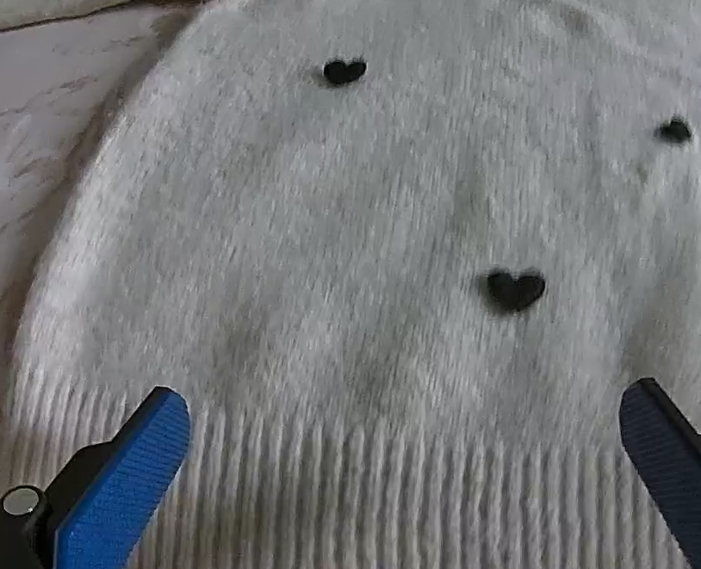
> Out of the point at (232,139) and the point at (254,281), which is closer in?
point at (254,281)
> i need the depth for the point at (323,239)
[cm] Digits only.
18.5
> Check whether the point at (210,462) lies at a greater depth than the point at (262,207). Return a boolean.
false
> From the camera, how far is the point at (150,427)? [cm] Digits only.
10.1
> Work out how far the point at (134,354) is from the camera's viewpoint. [cm] Digits only.
16.2
